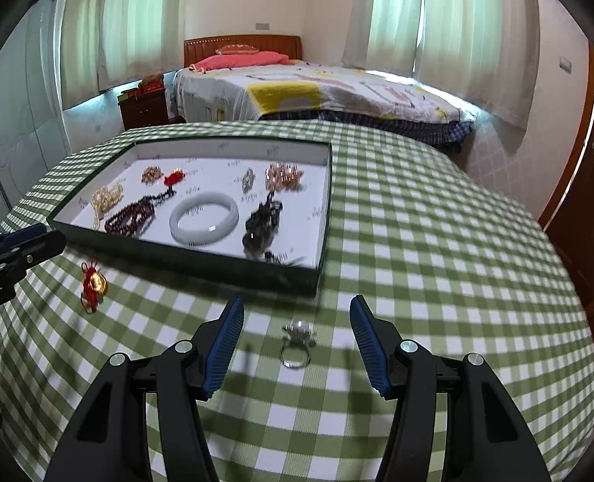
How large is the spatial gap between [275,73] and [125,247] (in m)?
0.927

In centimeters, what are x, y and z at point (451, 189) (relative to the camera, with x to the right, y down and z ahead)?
(24.0, -8.0, 30.7)

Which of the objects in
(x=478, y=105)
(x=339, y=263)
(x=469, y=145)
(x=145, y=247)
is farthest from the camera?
(x=469, y=145)

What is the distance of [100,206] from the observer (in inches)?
8.52

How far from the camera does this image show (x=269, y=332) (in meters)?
0.146

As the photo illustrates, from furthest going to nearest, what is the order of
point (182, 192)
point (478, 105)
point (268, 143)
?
point (478, 105), point (268, 143), point (182, 192)

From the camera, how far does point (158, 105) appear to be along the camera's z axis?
1.629 meters

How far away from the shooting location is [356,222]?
0.230m

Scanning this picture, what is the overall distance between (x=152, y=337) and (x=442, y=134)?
1.429 metres

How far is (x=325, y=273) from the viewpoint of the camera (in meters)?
0.184

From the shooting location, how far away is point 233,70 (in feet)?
4.761

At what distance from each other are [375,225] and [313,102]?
540mm

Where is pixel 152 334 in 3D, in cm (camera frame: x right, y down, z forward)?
(-10.2, 6.6, 13.5)

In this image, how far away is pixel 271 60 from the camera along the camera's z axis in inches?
68.29

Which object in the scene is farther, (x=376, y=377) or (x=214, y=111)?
(x=214, y=111)

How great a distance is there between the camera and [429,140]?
1.014 m

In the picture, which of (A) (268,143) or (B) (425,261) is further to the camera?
(A) (268,143)

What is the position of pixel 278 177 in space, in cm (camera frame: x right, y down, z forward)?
(-2.1, -7.1, 26.0)

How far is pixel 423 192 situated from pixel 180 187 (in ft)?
1.044

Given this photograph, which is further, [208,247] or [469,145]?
[469,145]

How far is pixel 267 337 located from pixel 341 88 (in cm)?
75.2

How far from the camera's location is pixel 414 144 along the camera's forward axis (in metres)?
0.470

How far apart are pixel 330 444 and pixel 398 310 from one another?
4.18 inches
